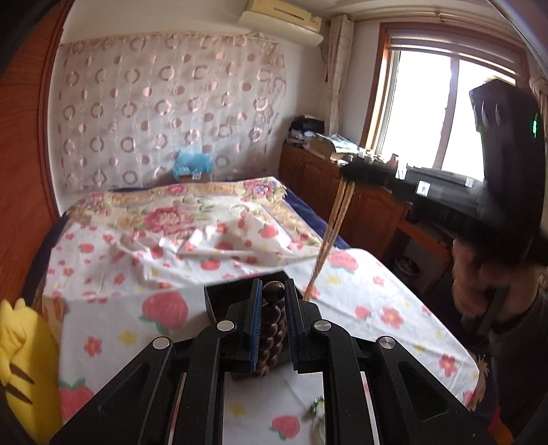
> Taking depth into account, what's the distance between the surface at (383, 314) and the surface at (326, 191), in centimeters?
155 centimeters
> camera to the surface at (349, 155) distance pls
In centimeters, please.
171 centimeters
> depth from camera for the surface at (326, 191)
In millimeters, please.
1785 millimeters
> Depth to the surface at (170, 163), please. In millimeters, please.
1768 millimeters
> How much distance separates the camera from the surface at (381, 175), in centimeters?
13 centimeters
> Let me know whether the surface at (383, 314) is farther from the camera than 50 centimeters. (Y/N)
N
